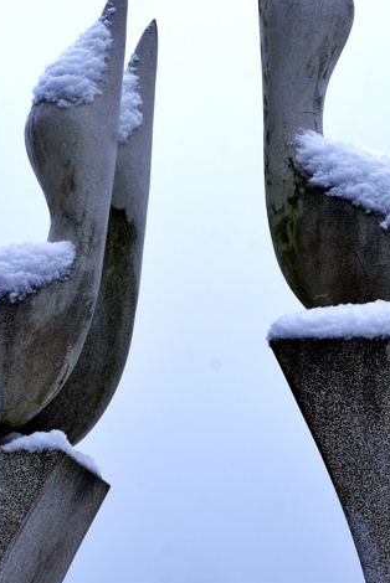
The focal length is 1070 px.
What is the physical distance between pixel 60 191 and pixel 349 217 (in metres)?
1.01

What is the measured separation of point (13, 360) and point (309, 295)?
3.43 feet

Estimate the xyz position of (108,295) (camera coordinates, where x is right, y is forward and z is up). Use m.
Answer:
(-0.36, 4.54, -0.02)

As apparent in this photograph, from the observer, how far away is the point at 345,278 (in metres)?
3.64

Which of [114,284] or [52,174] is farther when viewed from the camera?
[114,284]

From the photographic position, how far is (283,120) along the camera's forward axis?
3.90 metres

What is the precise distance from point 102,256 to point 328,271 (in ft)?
2.67

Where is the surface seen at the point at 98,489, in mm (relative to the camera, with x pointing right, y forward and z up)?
(-365, 4027, -750)

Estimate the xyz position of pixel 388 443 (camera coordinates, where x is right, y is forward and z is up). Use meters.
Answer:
(0.59, 3.26, -0.46)

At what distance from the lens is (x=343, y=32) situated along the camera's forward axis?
13.2 feet

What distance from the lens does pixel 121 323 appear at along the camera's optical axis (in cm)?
453

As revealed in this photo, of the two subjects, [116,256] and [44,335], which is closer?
[44,335]

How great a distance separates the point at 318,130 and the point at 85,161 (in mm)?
845

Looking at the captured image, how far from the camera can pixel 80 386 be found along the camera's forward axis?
4364 mm

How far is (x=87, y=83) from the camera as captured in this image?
3815 mm

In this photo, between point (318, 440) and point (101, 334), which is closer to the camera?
point (318, 440)

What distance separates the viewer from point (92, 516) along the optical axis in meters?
4.02

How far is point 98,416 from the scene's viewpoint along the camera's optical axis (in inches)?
174

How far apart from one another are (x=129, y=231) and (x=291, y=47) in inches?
42.4

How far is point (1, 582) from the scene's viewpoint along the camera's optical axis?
3.41m

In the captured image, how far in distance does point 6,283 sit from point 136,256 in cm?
111
